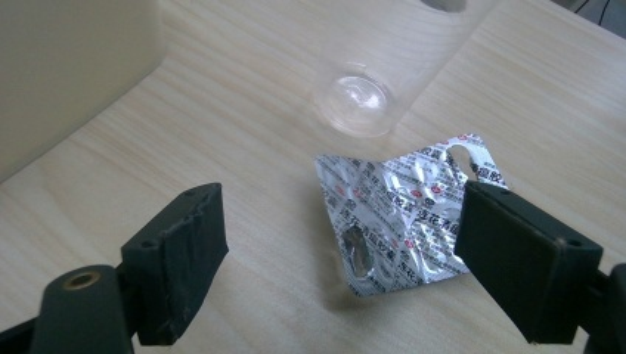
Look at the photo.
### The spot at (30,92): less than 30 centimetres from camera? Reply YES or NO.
YES

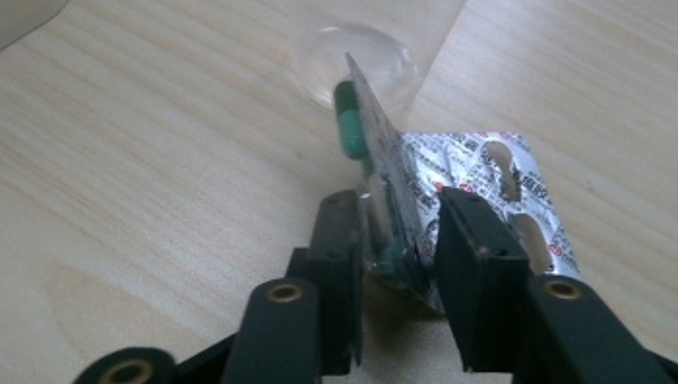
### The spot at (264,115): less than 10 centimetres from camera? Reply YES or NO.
NO

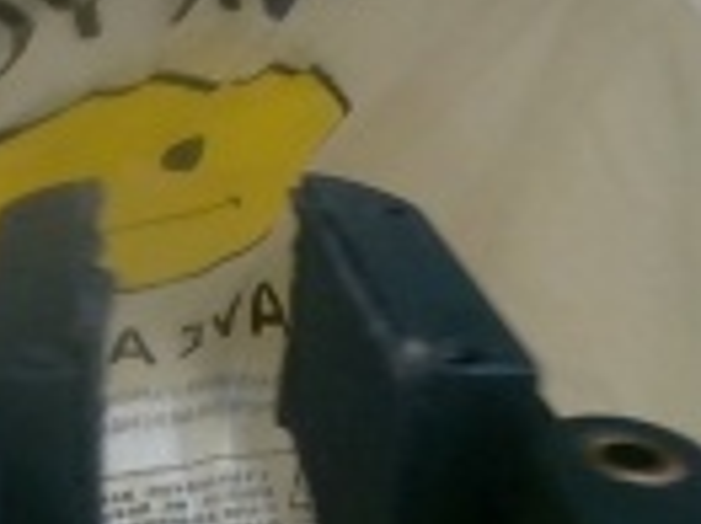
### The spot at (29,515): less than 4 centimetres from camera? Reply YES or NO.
NO

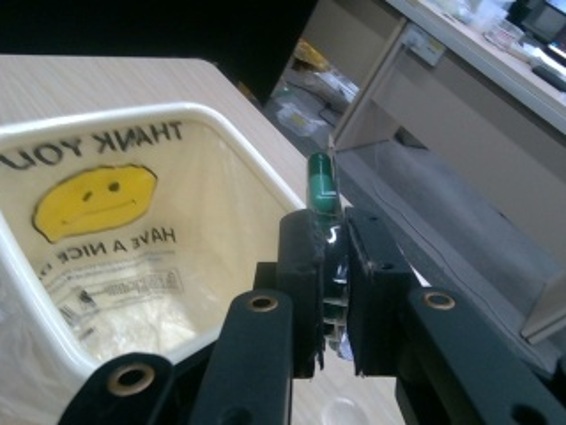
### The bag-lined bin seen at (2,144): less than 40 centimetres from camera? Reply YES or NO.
YES

